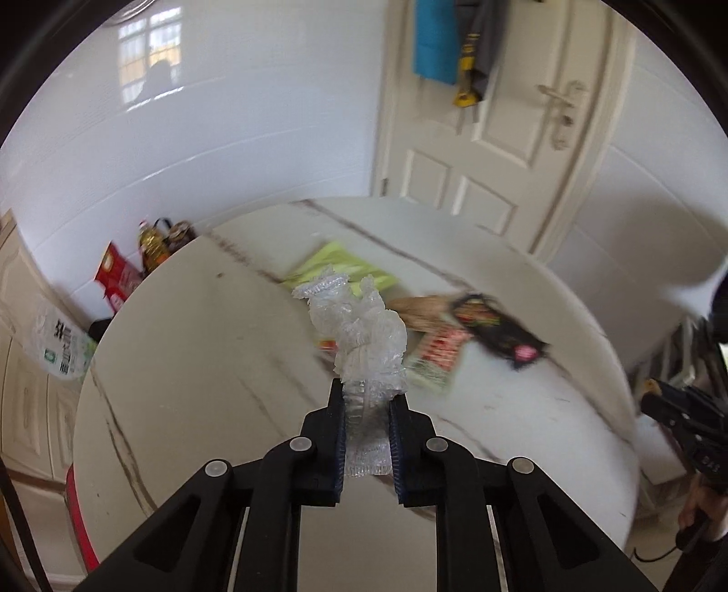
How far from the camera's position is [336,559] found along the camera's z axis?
4.77 inches

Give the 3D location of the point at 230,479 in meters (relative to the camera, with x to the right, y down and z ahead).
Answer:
(-0.040, 0.048, 0.067)

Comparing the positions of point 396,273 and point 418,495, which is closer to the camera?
point 418,495

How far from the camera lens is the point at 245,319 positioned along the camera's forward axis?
0.221 meters

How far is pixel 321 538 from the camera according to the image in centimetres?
12.9

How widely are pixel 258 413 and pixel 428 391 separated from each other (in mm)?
118

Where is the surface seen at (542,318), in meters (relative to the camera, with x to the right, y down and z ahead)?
(0.174, 0.003, 0.249)

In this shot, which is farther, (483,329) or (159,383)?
(483,329)

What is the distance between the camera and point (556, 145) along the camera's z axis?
58.1cm

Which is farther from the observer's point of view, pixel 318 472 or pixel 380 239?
pixel 380 239

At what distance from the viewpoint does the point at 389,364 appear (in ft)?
0.376

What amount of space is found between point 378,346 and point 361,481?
0.316 ft

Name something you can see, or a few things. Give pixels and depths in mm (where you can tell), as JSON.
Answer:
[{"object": "rice sack", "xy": [59, 342]}, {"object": "red bag", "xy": [116, 273]}, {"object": "round marble table", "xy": [191, 364], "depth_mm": 191}, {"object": "oil bottle", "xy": [155, 242], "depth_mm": 882}, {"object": "crumpled clear plastic wrap", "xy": [360, 328]}]

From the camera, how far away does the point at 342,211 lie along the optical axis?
0.328 meters

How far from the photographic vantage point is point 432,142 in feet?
3.180

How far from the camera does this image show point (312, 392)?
18.8cm

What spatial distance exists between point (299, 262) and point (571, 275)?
33.55 inches

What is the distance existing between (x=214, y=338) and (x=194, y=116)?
3.296 feet
